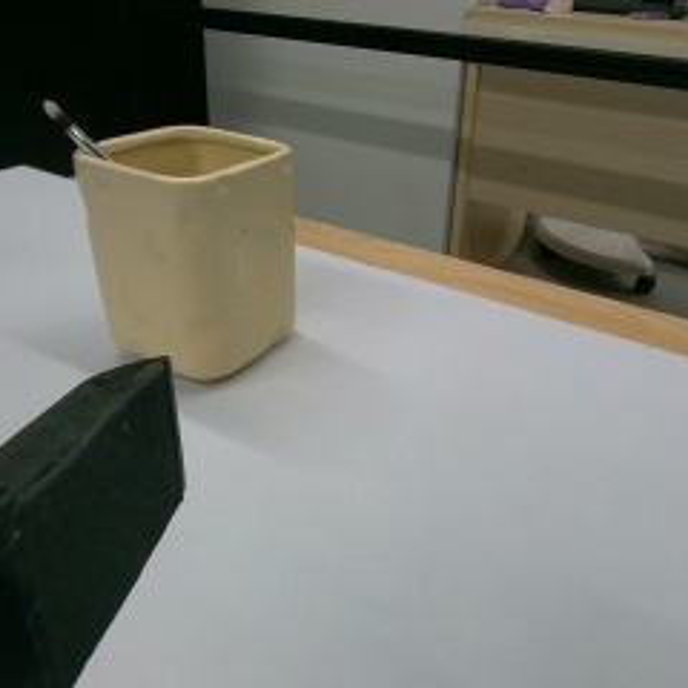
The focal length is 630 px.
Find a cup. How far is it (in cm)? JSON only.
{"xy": [190, 247], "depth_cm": 27.2}
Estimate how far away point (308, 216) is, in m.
1.734
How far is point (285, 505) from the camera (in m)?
0.252
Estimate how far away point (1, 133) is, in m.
1.232
